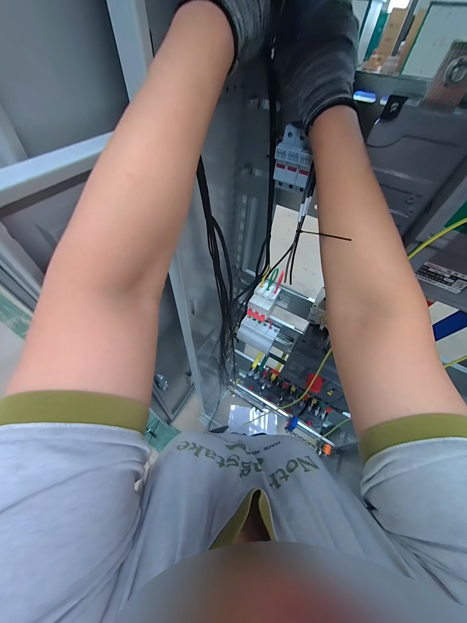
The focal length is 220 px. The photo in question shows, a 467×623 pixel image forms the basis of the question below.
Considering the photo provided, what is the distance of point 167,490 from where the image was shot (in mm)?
200

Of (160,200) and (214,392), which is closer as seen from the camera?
(160,200)

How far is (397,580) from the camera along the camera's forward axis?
0.479 feet

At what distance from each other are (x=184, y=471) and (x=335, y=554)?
13.7cm

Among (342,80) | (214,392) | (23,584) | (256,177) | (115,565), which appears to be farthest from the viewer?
(214,392)

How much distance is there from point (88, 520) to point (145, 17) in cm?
33.8

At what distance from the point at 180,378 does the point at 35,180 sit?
3.712 ft

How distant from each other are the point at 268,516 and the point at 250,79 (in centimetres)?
51.4

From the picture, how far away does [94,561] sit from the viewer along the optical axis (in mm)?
113

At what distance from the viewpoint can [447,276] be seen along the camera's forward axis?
25.7cm

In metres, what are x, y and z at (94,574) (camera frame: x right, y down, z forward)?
(-0.070, 0.131, 0.112)

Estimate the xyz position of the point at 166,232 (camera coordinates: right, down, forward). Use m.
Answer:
(-0.056, -0.066, 0.187)

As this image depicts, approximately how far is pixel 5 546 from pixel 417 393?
0.877 ft

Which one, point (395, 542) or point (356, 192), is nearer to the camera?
point (395, 542)

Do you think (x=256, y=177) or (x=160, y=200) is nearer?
(x=160, y=200)

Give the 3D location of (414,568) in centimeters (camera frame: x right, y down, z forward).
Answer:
(11.8, 16.8, 14.6)

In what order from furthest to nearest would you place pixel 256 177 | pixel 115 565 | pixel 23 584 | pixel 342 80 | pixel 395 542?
pixel 256 177 > pixel 342 80 > pixel 395 542 > pixel 115 565 > pixel 23 584

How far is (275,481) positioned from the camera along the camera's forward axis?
0.772ft

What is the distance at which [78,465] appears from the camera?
12.0 cm

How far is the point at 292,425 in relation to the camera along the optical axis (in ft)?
3.486

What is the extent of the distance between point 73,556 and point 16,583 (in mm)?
20

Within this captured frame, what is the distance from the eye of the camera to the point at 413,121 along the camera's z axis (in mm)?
220

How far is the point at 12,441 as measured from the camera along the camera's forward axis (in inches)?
4.57
